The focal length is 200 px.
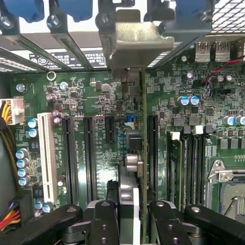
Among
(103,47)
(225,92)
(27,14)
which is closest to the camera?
(27,14)

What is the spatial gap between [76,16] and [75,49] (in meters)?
0.04

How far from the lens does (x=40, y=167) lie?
7.79 inches

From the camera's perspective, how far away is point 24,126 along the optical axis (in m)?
0.19

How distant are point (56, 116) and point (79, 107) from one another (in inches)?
0.90

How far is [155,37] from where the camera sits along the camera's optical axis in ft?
0.28

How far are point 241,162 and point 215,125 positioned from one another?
4.7 centimetres

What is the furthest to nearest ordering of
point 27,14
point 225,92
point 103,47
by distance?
point 225,92 > point 103,47 > point 27,14

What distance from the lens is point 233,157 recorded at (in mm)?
204

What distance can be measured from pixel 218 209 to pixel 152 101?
132mm

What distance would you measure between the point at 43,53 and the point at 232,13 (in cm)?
11.3

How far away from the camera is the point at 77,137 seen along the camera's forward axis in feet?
0.64

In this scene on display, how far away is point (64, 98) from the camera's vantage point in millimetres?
192

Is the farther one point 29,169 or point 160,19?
point 29,169

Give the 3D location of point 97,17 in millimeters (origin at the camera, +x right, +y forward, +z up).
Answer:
(-10, 83, 44)

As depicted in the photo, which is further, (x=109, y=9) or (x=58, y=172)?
(x=58, y=172)

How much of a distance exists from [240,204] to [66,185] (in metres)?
0.18

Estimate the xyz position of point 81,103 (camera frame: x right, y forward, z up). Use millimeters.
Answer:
(-39, 193, 18)

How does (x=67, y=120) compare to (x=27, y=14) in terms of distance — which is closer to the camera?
(x=27, y=14)

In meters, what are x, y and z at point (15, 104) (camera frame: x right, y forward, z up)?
(-0.094, 0.174, 0.016)

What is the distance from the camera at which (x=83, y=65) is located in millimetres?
168

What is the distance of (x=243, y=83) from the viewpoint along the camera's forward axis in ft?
0.64

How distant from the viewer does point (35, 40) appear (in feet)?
0.31
